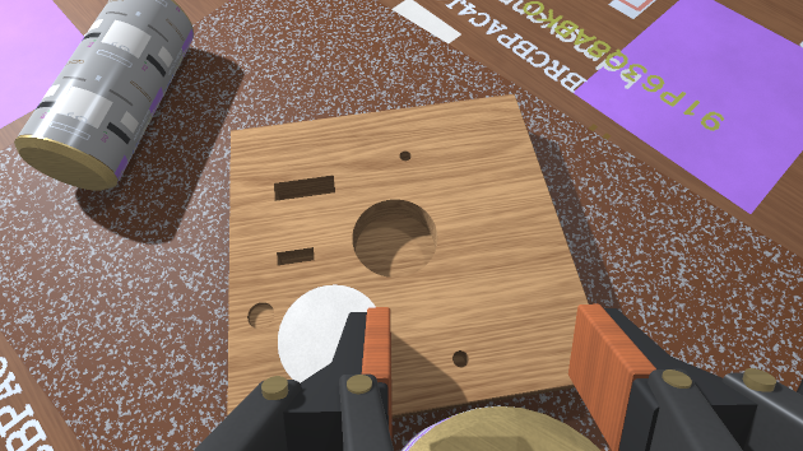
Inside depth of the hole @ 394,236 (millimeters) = 19
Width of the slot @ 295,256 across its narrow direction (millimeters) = 7
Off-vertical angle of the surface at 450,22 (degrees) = 90
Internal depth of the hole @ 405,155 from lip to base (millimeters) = 8
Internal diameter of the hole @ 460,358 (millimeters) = 8
